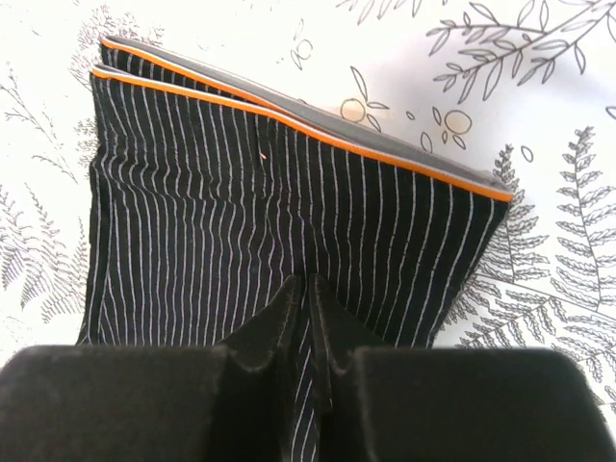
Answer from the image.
- Is the underwear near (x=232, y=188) left or right of the gripper, and by how much in inches? Write numbers in words.
- one inch left
- How far ahead of the fingertips, in the direction they point, is the underwear in inches? Write numbers in words.
- one inch
